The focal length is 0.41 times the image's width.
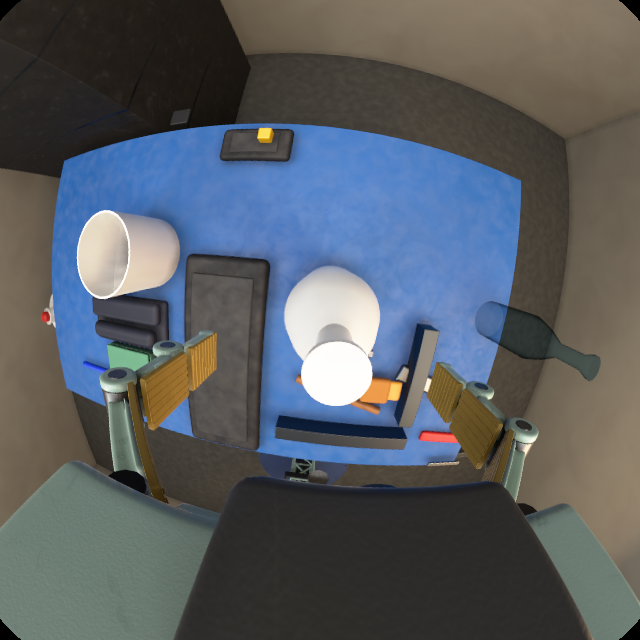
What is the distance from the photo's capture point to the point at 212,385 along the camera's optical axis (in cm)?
64.0

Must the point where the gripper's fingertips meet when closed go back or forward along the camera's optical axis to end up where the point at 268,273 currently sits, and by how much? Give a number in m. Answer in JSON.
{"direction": "forward", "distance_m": 0.388}

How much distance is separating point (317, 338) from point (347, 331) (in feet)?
0.106

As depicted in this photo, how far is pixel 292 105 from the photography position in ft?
3.633

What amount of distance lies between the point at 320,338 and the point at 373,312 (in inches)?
4.05

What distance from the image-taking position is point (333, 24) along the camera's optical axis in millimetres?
737

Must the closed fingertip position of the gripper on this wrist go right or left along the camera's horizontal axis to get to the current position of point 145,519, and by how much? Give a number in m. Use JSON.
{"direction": "left", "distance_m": 0.032}

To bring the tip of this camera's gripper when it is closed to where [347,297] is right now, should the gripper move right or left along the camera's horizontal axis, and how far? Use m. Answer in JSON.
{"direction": "right", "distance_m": 0.028}

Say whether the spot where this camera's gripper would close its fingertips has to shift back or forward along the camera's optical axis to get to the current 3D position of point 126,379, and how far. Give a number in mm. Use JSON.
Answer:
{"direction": "back", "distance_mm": 99}

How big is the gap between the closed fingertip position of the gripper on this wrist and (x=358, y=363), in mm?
26

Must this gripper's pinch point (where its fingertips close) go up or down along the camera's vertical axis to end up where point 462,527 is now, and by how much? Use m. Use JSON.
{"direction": "up", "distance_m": 0.018}

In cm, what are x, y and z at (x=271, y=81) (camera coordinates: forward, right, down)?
(106.5, -28.0, -137.5)

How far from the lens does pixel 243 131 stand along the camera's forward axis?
50.9 cm

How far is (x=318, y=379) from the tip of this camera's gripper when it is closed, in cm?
1.2

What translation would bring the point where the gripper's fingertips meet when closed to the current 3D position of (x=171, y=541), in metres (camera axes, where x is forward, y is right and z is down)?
(-0.177, -0.027, -0.003)

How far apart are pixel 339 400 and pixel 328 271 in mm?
220

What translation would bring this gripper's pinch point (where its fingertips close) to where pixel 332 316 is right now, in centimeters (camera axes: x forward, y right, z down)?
(9.1, 1.0, -4.1)

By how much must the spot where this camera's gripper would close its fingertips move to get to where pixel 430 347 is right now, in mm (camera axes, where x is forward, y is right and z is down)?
(380, 256, 28)

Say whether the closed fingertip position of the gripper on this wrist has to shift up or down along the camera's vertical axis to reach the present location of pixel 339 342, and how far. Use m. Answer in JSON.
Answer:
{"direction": "up", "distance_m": 0.020}

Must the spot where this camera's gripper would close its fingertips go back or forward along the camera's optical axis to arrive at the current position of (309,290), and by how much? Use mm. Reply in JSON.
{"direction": "forward", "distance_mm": 133}
